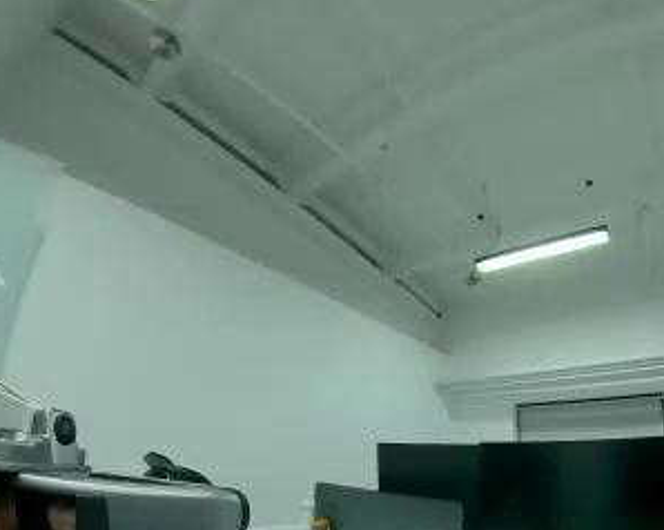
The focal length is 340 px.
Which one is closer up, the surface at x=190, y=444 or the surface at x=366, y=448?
surface at x=190, y=444

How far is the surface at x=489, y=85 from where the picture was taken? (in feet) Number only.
6.7

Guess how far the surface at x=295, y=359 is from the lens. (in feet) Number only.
8.8

